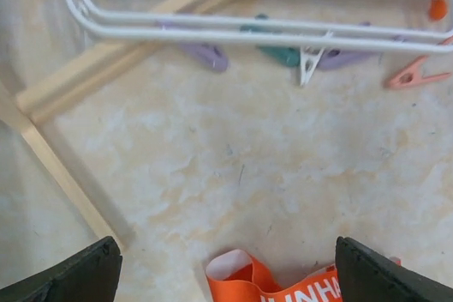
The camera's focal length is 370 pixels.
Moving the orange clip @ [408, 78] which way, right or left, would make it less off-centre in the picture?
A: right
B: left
B
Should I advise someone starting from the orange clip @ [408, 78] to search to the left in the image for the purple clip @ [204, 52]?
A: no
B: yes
B
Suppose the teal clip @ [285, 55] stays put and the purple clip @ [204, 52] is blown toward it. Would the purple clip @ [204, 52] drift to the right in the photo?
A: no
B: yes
B
